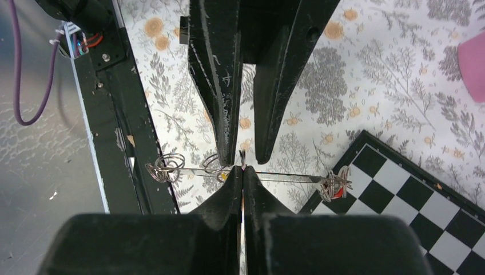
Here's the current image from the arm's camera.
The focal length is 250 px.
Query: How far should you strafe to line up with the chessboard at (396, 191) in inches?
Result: I'd say 8.3 inches right.
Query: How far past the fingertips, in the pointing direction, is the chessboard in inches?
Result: Still 3.2 inches.
